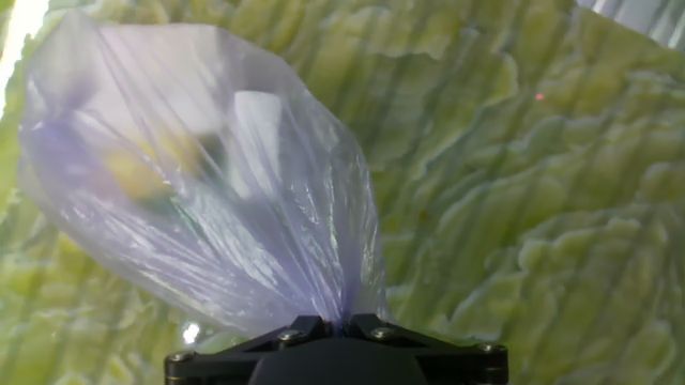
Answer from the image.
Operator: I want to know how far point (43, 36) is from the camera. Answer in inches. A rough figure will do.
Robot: The camera is 17 in from point (43, 36).
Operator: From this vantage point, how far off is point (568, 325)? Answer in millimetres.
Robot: That's 487 mm.
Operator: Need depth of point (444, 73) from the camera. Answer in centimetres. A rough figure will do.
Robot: Its depth is about 44 cm.
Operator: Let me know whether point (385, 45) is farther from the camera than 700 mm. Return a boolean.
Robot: False
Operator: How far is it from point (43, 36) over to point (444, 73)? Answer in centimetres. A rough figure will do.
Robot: Around 35 cm, point to point.
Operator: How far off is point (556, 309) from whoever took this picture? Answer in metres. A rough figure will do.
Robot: Estimated at 0.48 m.
